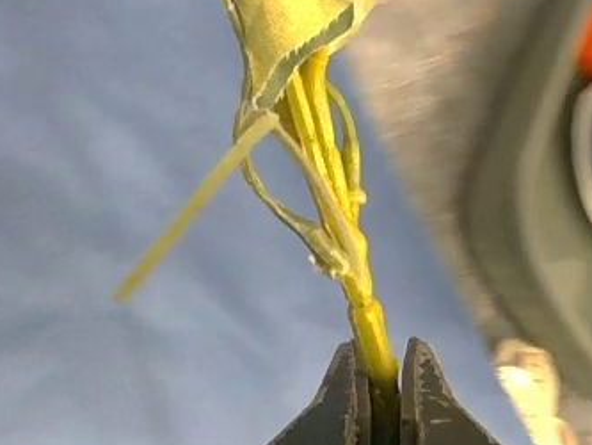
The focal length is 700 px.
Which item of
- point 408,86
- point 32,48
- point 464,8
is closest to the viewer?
point 32,48

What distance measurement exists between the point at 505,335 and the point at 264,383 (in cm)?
19.1

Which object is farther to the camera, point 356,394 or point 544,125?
point 544,125

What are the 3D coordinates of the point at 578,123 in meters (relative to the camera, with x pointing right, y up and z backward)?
(0.215, 0.076, -0.510)

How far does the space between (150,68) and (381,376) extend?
0.24m

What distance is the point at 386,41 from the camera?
16.52 inches

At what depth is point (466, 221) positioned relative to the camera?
0.43 metres

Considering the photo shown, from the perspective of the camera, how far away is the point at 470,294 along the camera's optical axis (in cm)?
43.0

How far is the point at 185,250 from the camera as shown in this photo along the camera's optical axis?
316mm

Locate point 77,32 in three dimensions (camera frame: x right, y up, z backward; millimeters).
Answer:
(-88, 76, -303)

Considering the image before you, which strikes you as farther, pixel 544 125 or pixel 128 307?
pixel 544 125

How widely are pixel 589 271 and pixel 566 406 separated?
0.11 meters

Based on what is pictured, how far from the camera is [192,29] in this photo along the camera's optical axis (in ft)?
1.10

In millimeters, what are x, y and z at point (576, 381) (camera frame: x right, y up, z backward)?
(196, -111, -459)

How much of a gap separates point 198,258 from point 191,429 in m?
0.07

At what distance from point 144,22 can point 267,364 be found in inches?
6.39

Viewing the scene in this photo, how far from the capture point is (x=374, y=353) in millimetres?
118

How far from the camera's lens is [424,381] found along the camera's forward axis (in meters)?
0.11

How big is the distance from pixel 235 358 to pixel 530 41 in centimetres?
34.9

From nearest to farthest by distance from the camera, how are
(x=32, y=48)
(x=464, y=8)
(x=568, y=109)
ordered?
(x=32, y=48) < (x=464, y=8) < (x=568, y=109)

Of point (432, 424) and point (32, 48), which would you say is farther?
point (32, 48)

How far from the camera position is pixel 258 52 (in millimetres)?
102

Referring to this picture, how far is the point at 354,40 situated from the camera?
403mm
